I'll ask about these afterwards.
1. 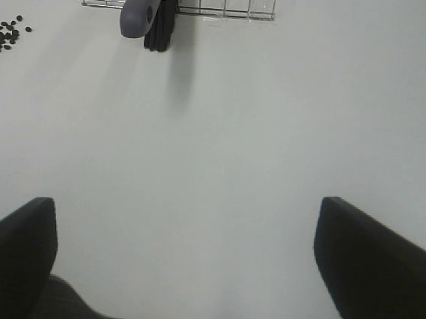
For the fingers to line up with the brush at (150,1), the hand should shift 2.9 cm to the left.
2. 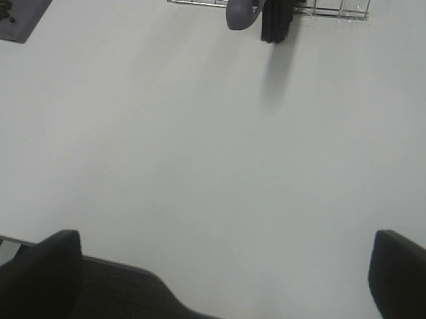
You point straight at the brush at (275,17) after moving 7.2 cm to the right and 7.7 cm up.
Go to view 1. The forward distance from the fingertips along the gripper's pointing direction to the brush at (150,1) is 28.7 cm.
